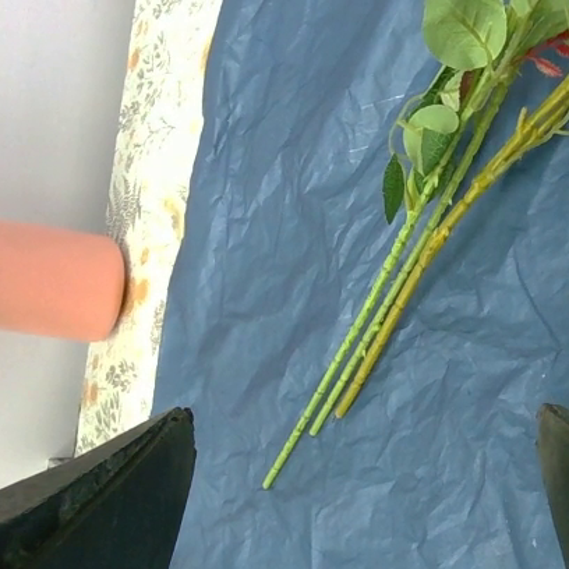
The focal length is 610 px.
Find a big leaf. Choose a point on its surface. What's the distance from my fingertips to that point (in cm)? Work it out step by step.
Where the fingertips would meet: pixel (365, 415), depth ≈ 14.9 cm
Big leaf: pixel (463, 27), depth ≈ 23.4 cm
Ahead = object depth - fingertip depth = 23.4 - 14.9 = 8.5 cm
Right of the fingertips ≈ 3.8 cm
Down from the fingertips ≈ -14.1 cm
Total distance = √(ahead² + right² + down²) = √(8.5² + 3.8² + (-14.1)²) = 16.9 cm
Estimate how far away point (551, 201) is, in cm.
26.2
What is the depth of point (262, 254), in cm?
44.1
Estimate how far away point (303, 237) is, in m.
0.407
